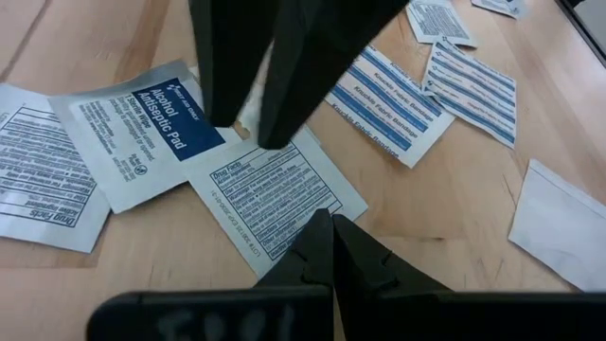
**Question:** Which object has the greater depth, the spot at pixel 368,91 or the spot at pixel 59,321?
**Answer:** the spot at pixel 368,91

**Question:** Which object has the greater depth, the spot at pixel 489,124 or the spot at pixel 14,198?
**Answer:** the spot at pixel 489,124

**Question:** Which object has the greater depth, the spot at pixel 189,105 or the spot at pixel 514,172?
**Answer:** the spot at pixel 514,172

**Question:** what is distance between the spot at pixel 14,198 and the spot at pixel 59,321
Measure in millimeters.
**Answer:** approximately 39 mm

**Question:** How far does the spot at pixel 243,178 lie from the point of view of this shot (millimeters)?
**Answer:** approximately 113 mm

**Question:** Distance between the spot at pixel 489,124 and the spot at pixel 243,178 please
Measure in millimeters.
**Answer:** approximately 138 mm

